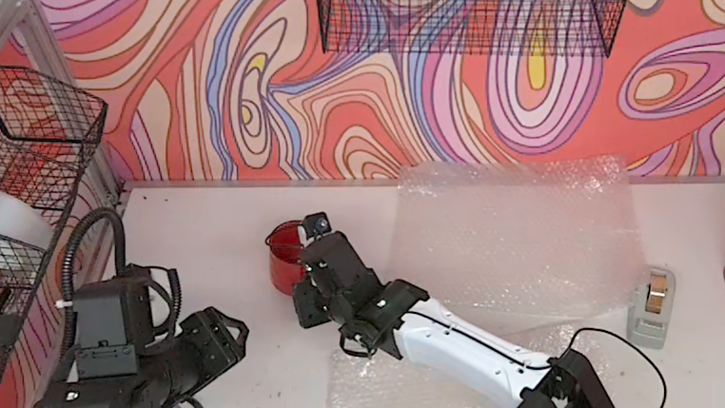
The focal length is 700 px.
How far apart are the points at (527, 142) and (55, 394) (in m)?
0.873
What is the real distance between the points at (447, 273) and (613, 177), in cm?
34.3
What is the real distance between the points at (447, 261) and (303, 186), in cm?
32.0
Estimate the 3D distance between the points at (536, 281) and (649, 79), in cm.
37.9
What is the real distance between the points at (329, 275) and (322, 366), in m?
0.220
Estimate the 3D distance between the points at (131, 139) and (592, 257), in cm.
79.6
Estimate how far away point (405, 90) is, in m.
1.133
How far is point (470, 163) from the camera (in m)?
1.237
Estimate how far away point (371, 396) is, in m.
0.968
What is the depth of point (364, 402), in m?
0.958
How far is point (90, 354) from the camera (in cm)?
58.8
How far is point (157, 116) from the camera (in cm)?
115.0
